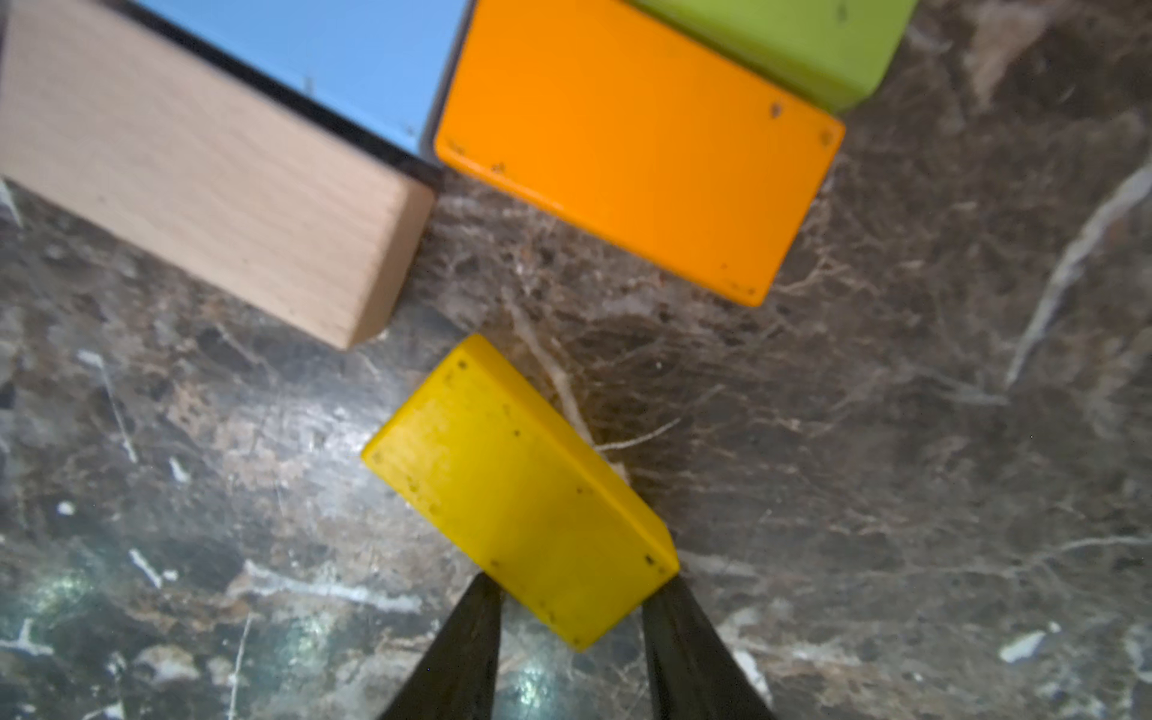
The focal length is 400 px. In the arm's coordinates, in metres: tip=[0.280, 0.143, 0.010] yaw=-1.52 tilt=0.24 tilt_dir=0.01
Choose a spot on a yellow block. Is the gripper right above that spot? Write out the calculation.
Yellow block: at (517, 493)
Spot straight below the gripper: (576, 587)
Error right in the picture ≈ -0.011 m
Error up in the picture ≈ 0.031 m
Picture right, in the arm's axes = (cos(yaw), sin(yaw)) = (cos(-1.52), sin(-1.52)) = (0.051, -0.999)
Picture up, in the arm's axes = (-sin(yaw), cos(yaw)) = (0.999, 0.051)
Move = error right × picture right + error up × picture up = -0.011 × (0.051, -0.999) + 0.031 × (0.999, 0.051) = (0.030, 0.013) m
Target = tip + move = (0.280, 0.143) + (0.030, 0.013) = (0.310, 0.156) m
Length of the move = √(0.030² + 0.013²) = 0.033 m
Lined up (within 0.02 m)? 0.033 ≥ 0.02, so no
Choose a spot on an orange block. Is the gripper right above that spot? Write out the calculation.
Orange block: at (637, 142)
Spot straight below the gripper: (576, 587)
Error right in the picture ≈ 0.008 m
Error up in the picture ≈ 0.086 m
Picture right, in the arm's axes = (cos(yaw), sin(yaw)) = (cos(-1.52), sin(-1.52)) = (0.051, -0.999)
Picture up, in the arm's axes = (-sin(yaw), cos(yaw)) = (0.999, 0.051)
Move = error right × picture right + error up × picture up = 0.008 × (0.051, -0.999) + 0.086 × (0.999, 0.051) = (0.086, -0.004) m
Target = tip + move = (0.280, 0.143) + (0.086, -0.004) = (0.366, 0.139) m
Length of the move = √(0.086² + (-0.004)²) = 0.086 m
Lined up (within 0.02 m)? 0.086 ≥ 0.02, so no
